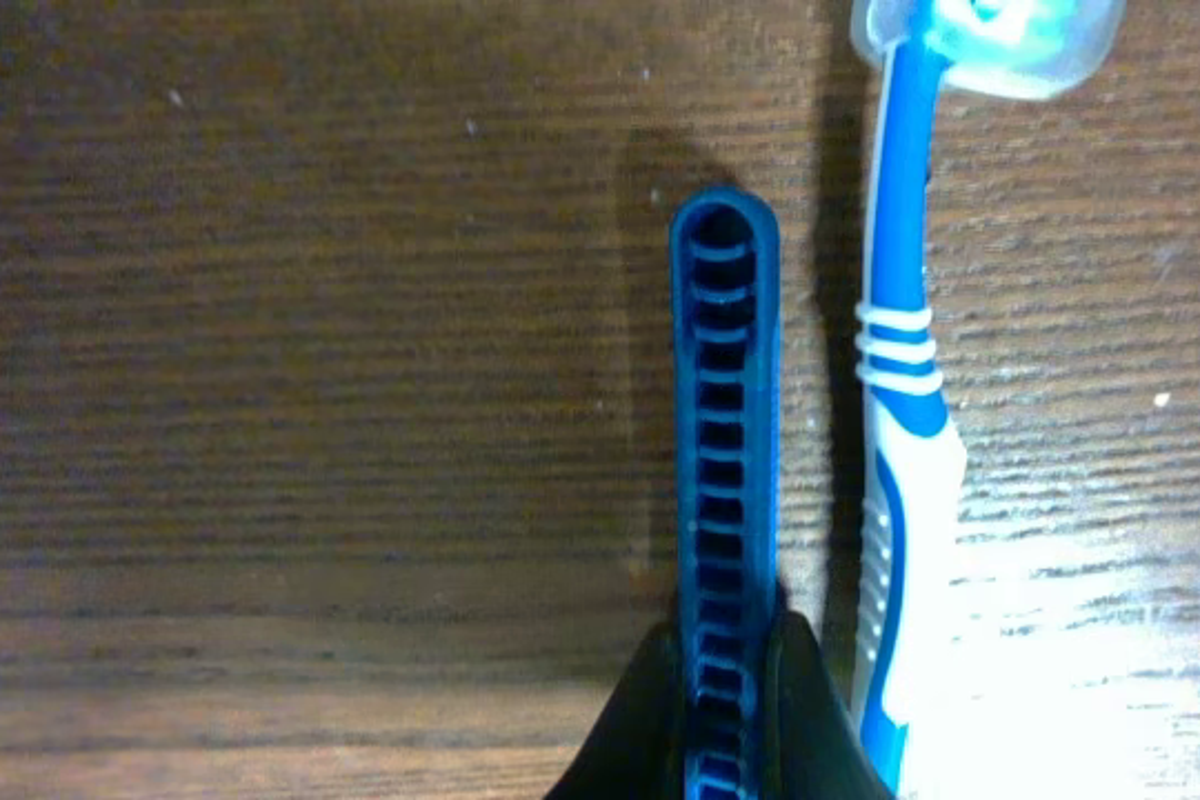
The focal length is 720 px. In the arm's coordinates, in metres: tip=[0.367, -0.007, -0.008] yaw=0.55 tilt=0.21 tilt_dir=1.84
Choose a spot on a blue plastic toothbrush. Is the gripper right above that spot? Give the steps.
Blue plastic toothbrush: at (1014, 47)
Going straight down, the gripper lands at: (692, 662)
Gap right in the image ≈ 0.034 m
Gap up in the image ≈ 0.074 m
Image right, in the arm's axes = (cos(yaw), sin(yaw)) = (cos(0.55), sin(0.55)) = (0.853, 0.523)
Image up, in the arm's axes = (-sin(yaw), cos(yaw)) = (-0.523, 0.853)
Move = gap right × image right + gap up × image up = 0.034 × (0.853, 0.523) + 0.074 × (-0.523, 0.853) = (-0.010, 0.081) m
Target = tip + move = (0.367, -0.007) + (-0.010, 0.081) = (0.357, 0.074) m
Distance to move = √((-0.010)² + 0.081²) = 0.082 m
Lined up (within 0.02 m)? 0.082 ≥ 0.02, so no
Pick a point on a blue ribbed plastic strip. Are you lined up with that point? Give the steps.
Blue ribbed plastic strip: at (723, 230)
Going straight down, the gripper lands at: (692, 662)
Gap right in the image ≈ 0.003 m
Gap up in the image ≈ 0.055 m
Image right, in the arm's axes = (cos(yaw), sin(yaw)) = (cos(0.55), sin(0.55)) = (0.853, 0.523)
Image up, in the arm's axes = (-sin(yaw), cos(yaw)) = (-0.523, 0.853)
Move = gap right × image right + gap up × image up = 0.003 × (0.853, 0.523) + 0.055 × (-0.523, 0.853) = (-0.026, 0.048) m
Target = tip + move = (0.367, -0.007) + (-0.026, 0.048) = (0.341, 0.041) m
Distance to move = √((-0.026)² + 0.048²) = 0.055 m
Lined up (within 0.02 m)? 0.055 ≥ 0.02, so no
